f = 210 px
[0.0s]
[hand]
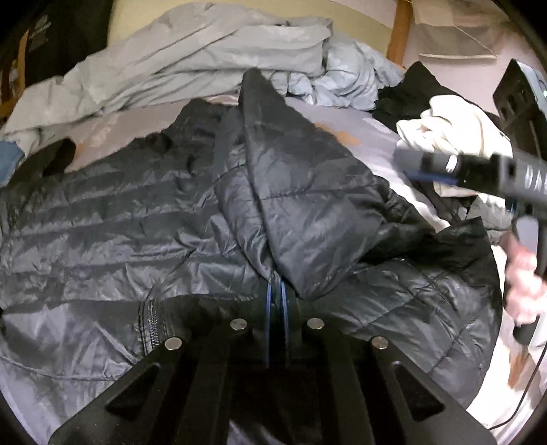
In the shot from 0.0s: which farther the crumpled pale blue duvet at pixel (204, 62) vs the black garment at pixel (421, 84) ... The black garment
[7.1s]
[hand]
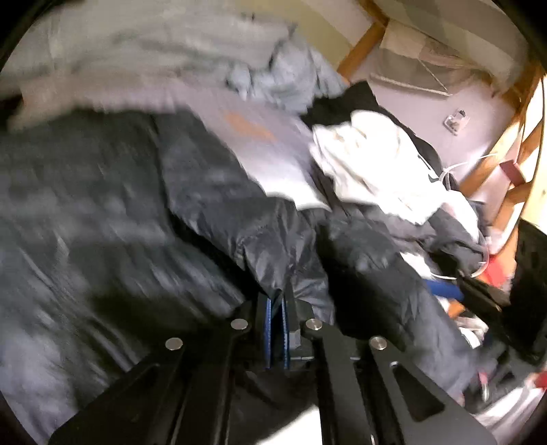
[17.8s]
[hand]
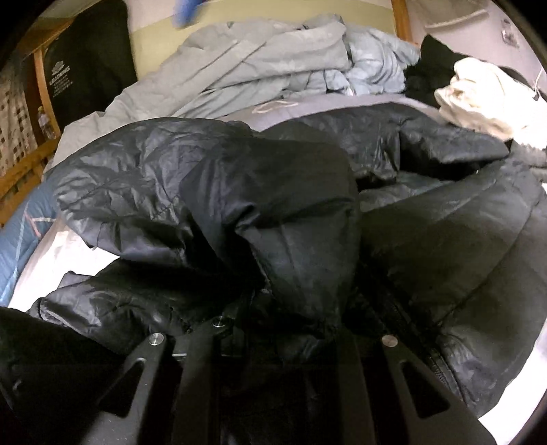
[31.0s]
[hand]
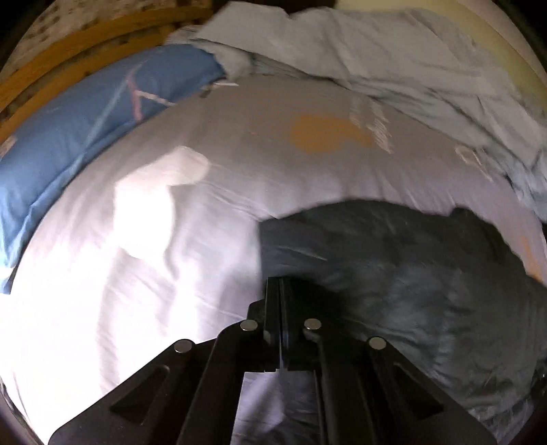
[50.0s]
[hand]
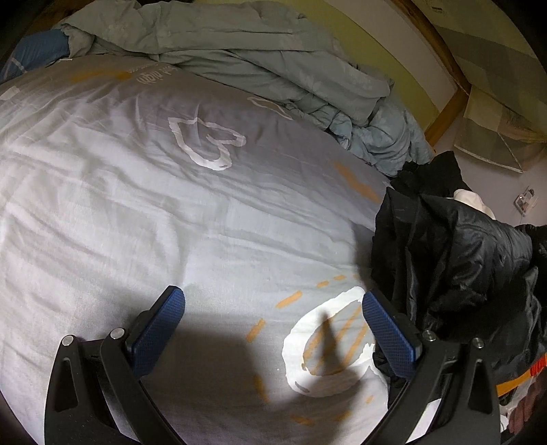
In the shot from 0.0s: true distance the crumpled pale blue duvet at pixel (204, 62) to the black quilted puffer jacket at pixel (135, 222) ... 21.4 in
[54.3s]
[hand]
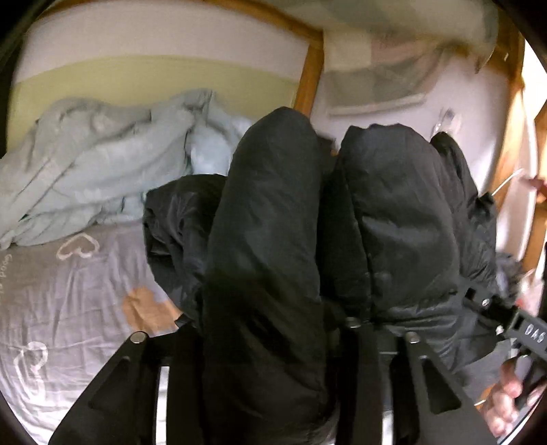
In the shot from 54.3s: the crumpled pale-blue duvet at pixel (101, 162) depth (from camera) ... 14.4 in
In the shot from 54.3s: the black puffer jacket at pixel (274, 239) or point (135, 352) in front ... Point (135, 352)
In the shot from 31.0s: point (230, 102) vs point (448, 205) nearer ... Point (448, 205)
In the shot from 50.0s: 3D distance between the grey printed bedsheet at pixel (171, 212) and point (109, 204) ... 1.8 in
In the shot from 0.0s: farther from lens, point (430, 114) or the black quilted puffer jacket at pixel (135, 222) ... Point (430, 114)
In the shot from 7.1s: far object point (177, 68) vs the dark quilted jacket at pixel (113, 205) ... Point (177, 68)
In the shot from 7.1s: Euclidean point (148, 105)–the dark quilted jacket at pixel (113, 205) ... 12.5 in
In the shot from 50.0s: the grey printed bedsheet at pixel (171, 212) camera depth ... 5.3 in
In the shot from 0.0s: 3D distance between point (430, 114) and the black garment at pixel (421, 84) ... 20.0 in
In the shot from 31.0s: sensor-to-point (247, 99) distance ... 13.0 in
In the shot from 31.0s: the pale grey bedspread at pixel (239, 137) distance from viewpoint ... 9.8 in
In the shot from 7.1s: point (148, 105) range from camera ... 12.4 in
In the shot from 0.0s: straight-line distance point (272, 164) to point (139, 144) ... 8.8 in
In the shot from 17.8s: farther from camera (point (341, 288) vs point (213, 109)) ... Point (213, 109)
